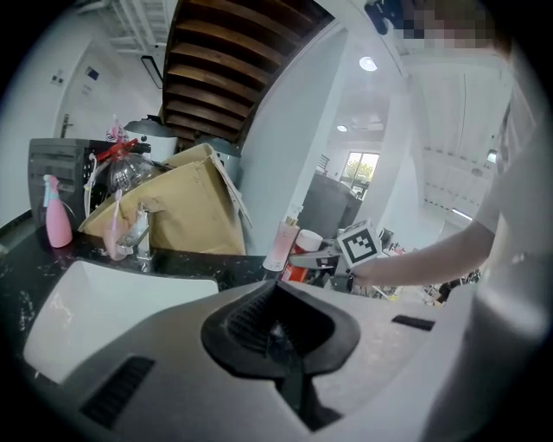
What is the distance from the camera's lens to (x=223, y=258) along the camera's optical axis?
1.410 ft

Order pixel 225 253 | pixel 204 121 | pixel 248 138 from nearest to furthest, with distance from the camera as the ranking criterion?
pixel 225 253, pixel 204 121, pixel 248 138

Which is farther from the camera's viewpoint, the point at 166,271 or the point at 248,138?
the point at 248,138

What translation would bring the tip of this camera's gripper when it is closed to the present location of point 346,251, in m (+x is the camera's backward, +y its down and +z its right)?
(-0.111, 0.008, 0.125)

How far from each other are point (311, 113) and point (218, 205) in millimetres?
857

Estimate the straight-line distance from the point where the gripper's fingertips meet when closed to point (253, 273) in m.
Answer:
0.345

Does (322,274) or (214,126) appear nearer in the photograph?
(322,274)

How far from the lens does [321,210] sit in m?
0.997

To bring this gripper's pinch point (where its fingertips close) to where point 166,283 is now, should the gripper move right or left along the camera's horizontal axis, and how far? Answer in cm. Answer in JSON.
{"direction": "left", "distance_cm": 29.3}

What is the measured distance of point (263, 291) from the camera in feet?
0.292

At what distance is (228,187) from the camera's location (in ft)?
1.048

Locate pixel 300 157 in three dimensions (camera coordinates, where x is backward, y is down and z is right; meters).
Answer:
(-0.753, -0.380, 0.151)

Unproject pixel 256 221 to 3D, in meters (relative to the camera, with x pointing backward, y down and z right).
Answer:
(-1.151, 0.024, -0.176)

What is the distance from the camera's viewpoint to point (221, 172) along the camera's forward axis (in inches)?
11.42

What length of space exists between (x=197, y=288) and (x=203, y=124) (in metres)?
2.422

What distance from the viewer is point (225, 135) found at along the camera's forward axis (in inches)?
76.08

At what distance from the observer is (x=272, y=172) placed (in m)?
1.038

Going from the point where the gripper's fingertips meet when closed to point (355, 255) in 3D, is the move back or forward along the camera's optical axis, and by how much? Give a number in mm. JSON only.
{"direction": "forward", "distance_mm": 104}

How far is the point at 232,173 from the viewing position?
1.338 meters

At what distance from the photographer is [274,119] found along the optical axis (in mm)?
1244

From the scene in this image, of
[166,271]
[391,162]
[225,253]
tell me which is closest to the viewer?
[166,271]

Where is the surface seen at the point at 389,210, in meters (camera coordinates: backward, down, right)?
(-1.014, -0.082, 1.087)

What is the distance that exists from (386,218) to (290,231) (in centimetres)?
121.6

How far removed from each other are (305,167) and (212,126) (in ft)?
6.633

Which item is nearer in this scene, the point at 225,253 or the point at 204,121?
the point at 225,253

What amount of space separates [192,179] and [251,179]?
1.216 m

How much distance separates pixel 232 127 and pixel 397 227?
5872 mm
